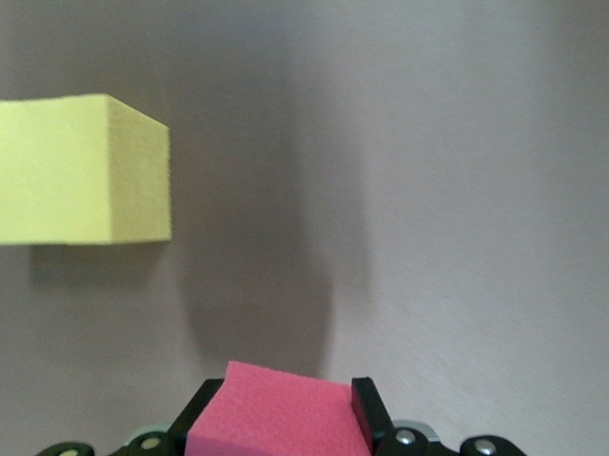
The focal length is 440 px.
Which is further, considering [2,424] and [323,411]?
[2,424]

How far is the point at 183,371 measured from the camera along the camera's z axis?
23.3 centimetres

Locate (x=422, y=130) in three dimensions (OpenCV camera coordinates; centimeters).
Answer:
(6.1, -5.0, 22.2)

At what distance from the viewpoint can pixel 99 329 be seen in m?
0.24

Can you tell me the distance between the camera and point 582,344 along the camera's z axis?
0.21m

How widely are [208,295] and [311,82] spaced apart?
12.4 centimetres

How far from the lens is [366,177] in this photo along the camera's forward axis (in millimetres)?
225

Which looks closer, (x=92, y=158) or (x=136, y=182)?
(x=92, y=158)

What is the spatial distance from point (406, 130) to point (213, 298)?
0.439 ft

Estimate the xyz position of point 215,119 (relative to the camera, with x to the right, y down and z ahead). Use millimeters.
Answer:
(-47, -57, 231)

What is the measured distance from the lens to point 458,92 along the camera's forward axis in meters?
0.22

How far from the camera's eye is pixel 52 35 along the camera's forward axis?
0.784 ft

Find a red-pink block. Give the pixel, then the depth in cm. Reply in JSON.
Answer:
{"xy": [276, 427], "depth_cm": 12.3}

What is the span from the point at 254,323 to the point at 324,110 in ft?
0.39

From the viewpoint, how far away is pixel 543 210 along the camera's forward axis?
0.22m

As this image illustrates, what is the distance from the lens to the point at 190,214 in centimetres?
23.2

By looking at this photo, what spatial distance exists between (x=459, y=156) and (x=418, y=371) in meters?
0.11

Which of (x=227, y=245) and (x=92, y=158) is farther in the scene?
(x=227, y=245)
